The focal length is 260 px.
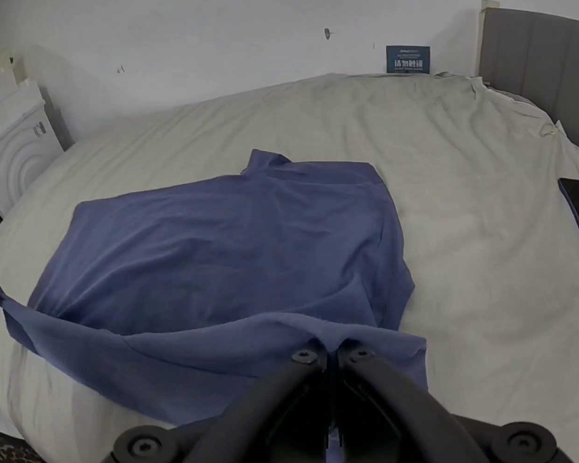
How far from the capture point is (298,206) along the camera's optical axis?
352mm

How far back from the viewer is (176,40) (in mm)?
880

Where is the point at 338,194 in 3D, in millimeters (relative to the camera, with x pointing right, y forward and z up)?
(66, 356, 52)

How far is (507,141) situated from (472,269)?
1.097 feet

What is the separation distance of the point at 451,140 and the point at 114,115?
1535 millimetres

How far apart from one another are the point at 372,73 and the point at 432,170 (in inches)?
29.59

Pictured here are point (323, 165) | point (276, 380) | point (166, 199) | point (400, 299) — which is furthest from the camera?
point (166, 199)

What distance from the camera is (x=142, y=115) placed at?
45.09 inches

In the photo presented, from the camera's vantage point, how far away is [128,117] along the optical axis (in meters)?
1.162

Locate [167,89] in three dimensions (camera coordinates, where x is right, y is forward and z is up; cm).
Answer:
(-59.3, 104.2, 64.2)

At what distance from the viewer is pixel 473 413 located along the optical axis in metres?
0.149

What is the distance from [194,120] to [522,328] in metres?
0.919

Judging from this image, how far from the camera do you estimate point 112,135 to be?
97.8 centimetres

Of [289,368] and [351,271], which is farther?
[351,271]

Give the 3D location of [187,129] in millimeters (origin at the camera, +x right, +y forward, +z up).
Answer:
(-312, 717, 294)

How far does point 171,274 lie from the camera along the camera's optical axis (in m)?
0.331

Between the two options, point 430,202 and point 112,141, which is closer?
point 430,202

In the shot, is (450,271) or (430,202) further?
(430,202)

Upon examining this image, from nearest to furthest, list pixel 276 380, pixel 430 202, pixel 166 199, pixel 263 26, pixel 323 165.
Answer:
pixel 276 380 → pixel 430 202 → pixel 323 165 → pixel 166 199 → pixel 263 26

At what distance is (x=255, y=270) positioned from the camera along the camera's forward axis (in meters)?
0.307

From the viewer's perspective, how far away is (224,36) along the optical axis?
0.863 metres

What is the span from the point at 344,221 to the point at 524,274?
0.230m

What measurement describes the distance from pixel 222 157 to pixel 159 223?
0.644ft
